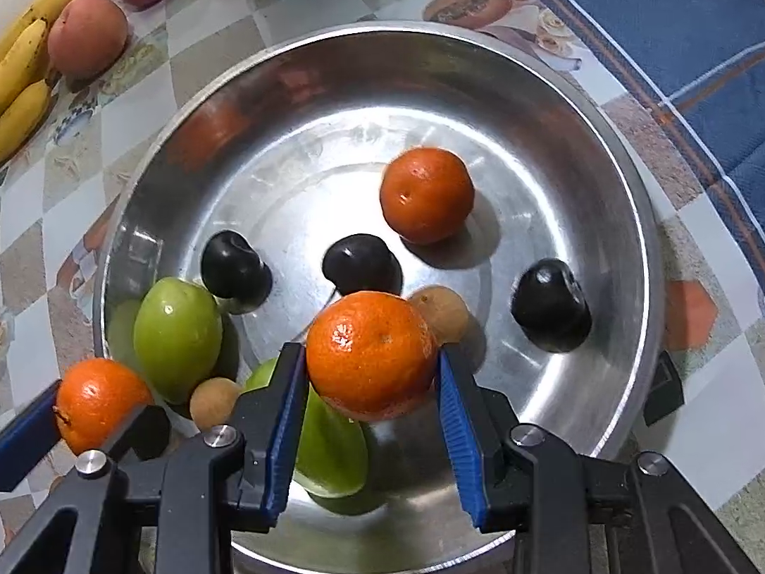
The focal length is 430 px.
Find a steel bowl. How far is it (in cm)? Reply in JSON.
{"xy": [281, 152], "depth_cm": 20.8}
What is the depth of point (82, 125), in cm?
26.9
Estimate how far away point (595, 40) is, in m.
0.19
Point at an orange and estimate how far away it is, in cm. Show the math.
Pixel: (370, 350)
Edge pixels: (317, 394), (423, 320)
Apparent size = √((423 − 317)² + (394 − 320)²) = 129 px
True size ≈ 3.4 cm
Distance = focal length × true size / apparent size = 430 × 3.4 / 129 = 11.3 cm
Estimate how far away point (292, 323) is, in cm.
18.0
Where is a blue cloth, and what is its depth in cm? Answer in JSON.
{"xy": [692, 37], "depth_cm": 17.5}
